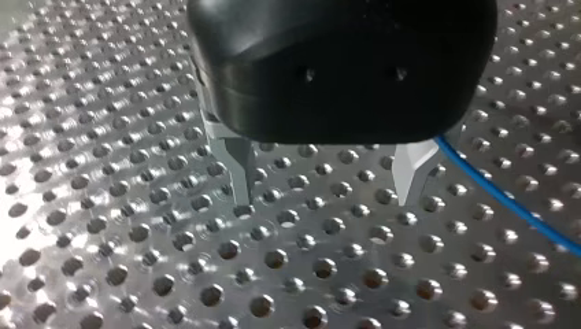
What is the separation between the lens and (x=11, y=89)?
0.241 meters

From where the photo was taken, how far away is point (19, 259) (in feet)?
0.572

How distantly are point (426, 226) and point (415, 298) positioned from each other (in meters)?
0.033

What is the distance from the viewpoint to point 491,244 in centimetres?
17.1

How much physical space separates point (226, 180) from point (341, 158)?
5.6cm

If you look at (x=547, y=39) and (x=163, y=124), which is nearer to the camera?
(x=163, y=124)

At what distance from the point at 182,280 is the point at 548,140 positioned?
0.183m

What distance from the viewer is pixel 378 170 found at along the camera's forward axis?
19.6cm

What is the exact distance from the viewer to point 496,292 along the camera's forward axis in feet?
0.521

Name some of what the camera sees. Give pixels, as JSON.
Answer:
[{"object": "blue cable", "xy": [506, 200]}]

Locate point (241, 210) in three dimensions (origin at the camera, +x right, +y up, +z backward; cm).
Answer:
(-2.4, -1.5, -18.6)

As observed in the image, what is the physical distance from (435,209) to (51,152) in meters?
0.188

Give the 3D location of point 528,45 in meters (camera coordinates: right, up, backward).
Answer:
(0.138, 0.078, -0.247)

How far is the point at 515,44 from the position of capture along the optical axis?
24.9 centimetres

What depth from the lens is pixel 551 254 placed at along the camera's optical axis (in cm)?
16.8

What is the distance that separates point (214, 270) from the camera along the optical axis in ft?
0.553

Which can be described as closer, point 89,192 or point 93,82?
point 89,192

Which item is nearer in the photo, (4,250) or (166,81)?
(4,250)
